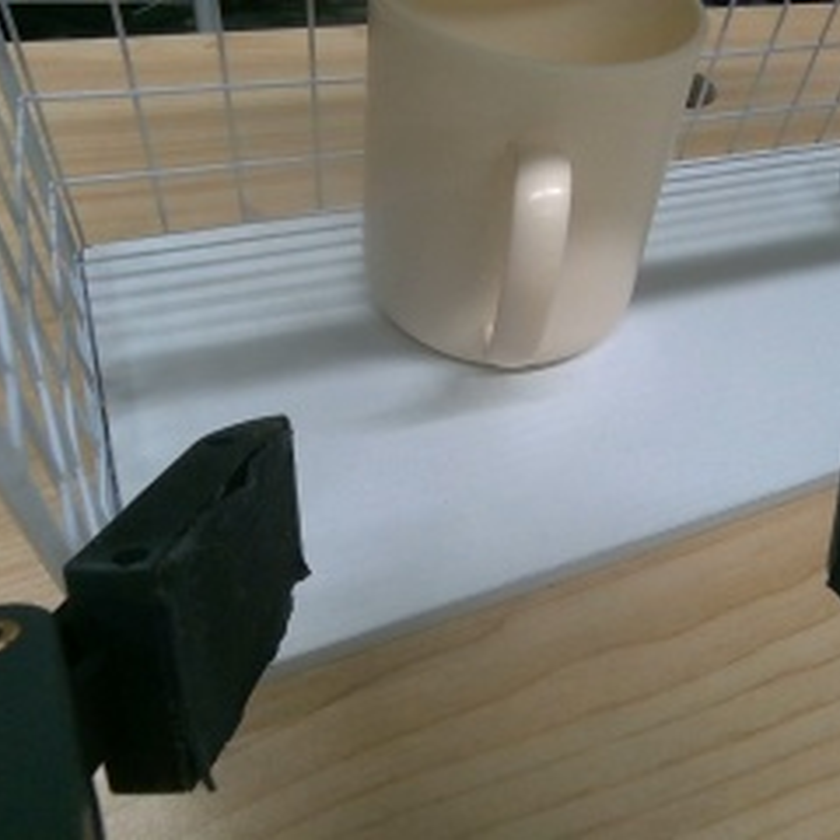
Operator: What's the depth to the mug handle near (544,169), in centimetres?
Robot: 15.2 centimetres
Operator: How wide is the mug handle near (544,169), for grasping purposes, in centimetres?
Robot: 1.2 centimetres
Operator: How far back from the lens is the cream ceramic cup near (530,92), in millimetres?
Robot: 160 millimetres
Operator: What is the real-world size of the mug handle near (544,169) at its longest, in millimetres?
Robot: 49 millimetres
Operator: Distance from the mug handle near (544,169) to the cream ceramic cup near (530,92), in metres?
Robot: 0.021 metres
